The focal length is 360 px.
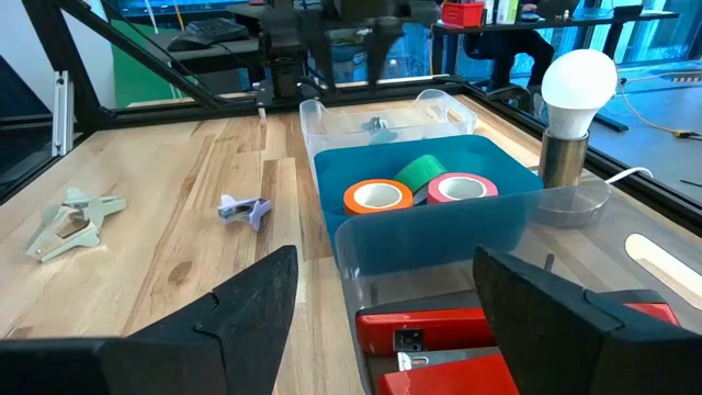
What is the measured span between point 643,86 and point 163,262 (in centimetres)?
476.6

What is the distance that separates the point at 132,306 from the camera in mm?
283

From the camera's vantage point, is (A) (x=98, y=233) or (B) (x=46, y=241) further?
(A) (x=98, y=233)

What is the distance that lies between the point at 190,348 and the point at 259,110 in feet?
2.21

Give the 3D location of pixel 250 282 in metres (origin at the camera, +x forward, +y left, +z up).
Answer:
(0.078, 0.024, -0.019)

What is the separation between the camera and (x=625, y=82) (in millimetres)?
3731

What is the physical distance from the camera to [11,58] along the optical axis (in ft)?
8.39

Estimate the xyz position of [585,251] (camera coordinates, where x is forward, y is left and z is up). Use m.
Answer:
(0.319, -0.206, -0.050)

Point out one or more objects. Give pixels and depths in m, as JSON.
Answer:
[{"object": "teal bin", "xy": [482, 224], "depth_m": 0.281}, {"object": "stand", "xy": [564, 160], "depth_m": 0.342}]

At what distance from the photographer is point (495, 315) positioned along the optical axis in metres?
0.09

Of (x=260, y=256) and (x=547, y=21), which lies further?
(x=547, y=21)

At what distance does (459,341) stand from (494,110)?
0.54m

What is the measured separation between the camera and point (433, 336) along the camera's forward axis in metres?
0.21

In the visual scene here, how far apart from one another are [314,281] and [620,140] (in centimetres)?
306.4

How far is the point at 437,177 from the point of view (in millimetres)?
338

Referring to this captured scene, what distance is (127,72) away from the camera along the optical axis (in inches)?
100.40

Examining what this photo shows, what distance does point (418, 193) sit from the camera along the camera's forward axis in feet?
1.09

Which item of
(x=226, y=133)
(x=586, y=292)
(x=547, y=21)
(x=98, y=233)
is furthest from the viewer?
(x=547, y=21)
